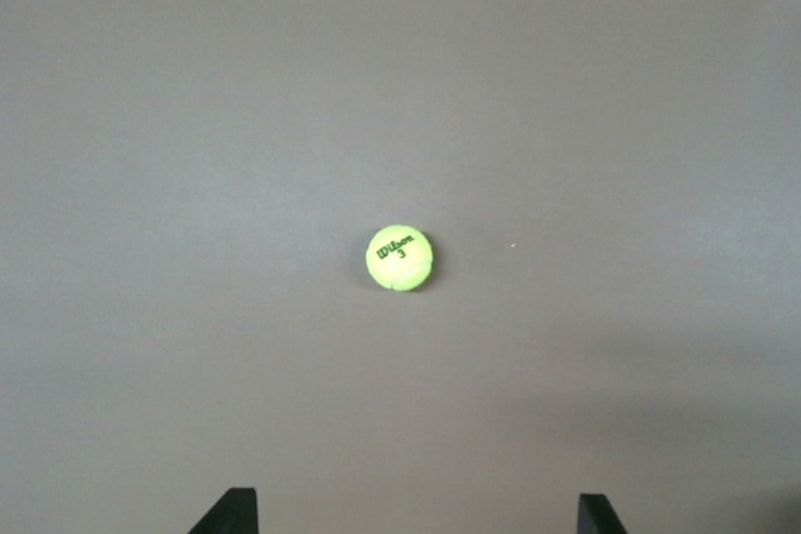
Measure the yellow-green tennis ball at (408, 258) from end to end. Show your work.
Actual span ≈ 6.8 cm
Endpoints: (366, 258), (432, 258)
Span in the image = 432 - 366 = 66 px
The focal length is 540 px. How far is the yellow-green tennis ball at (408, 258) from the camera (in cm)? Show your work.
Depth = focal length × actual span / span in the image = 540 × 6.8 / 66 = 55.6 cm
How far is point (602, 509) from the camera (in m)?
0.138
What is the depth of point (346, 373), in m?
0.623
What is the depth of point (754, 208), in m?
0.588
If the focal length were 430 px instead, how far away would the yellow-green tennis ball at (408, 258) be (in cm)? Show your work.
Depth = focal length × actual span / span in the image = 430 × 6.8 / 66 = 44.3 cm
